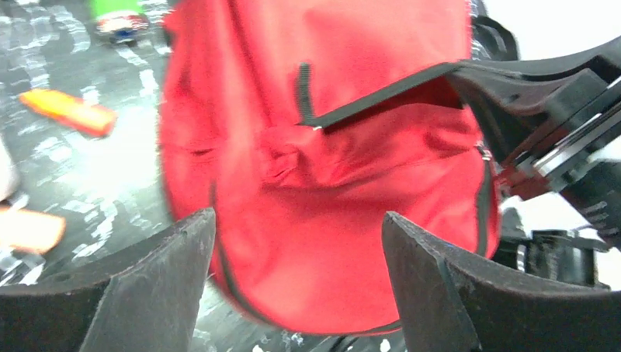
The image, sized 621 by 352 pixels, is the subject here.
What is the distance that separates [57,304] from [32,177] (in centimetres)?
26.7

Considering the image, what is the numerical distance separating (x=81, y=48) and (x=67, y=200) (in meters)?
0.129

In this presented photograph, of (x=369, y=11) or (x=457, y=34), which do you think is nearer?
(x=369, y=11)

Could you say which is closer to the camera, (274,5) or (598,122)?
(598,122)

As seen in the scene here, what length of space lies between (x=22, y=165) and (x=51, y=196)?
0.030m

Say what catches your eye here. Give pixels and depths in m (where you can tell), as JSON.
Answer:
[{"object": "bag", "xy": [328, 143]}, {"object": "orange marker", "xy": [67, 113], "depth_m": 0.260}]

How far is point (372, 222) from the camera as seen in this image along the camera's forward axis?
1.111ft

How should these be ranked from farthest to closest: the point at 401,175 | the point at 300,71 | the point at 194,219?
the point at 401,175
the point at 300,71
the point at 194,219

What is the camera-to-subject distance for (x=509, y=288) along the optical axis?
0.065 metres

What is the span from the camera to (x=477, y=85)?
0.700 feet

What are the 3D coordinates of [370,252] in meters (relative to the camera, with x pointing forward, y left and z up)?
(0.340, -0.061, -0.077)

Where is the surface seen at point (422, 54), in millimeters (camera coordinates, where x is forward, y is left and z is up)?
(258, -86, 93)

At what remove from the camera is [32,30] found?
0.261 meters

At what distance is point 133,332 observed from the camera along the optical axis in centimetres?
7.6

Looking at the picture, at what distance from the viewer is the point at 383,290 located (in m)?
0.342

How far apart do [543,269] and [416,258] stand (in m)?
0.406

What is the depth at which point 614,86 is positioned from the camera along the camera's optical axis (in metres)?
0.135

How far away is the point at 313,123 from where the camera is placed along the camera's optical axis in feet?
0.795
